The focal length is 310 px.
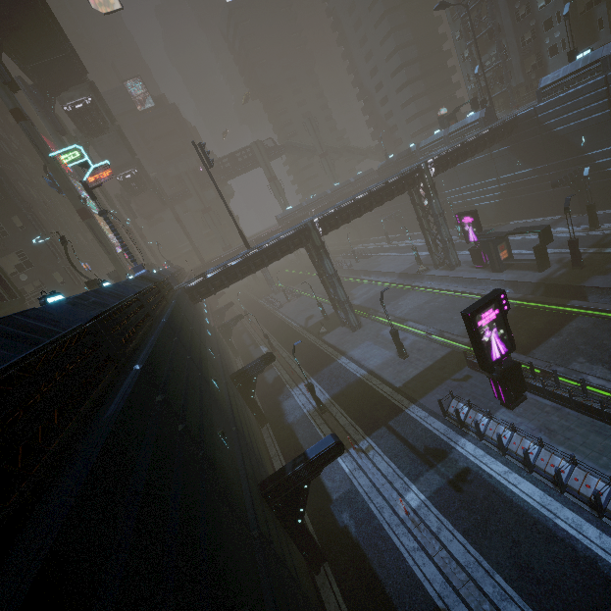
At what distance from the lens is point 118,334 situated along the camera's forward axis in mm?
8365

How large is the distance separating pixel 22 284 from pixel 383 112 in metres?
73.2

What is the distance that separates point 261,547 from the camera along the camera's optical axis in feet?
28.1

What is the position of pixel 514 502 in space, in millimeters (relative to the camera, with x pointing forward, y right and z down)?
(12256, 8145, 7701)

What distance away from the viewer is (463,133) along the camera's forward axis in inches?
1634

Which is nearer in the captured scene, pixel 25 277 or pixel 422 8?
pixel 25 277

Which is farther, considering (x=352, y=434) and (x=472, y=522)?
(x=352, y=434)

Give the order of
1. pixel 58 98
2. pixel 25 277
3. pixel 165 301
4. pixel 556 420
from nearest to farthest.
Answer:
1. pixel 556 420
2. pixel 165 301
3. pixel 25 277
4. pixel 58 98

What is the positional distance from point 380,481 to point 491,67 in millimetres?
56365

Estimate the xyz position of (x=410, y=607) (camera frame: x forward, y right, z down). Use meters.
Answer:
(10.78, 3.62, 10.44)

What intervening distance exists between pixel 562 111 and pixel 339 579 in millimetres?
42086

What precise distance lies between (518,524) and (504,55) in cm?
5637

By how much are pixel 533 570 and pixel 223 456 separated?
1085 centimetres

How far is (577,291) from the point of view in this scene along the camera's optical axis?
75.1 feet

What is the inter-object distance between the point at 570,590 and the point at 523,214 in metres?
40.9

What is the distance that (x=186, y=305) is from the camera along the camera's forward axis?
22631 mm

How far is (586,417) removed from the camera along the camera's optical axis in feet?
45.9

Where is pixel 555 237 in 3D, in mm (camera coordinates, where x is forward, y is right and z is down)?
(31284, 24692, -6669)

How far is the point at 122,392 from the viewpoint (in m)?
5.90

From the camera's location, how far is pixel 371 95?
71.4 meters

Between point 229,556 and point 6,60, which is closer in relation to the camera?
point 229,556

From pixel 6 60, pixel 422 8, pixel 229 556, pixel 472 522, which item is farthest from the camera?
pixel 6 60

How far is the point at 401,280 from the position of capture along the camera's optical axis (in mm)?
40697
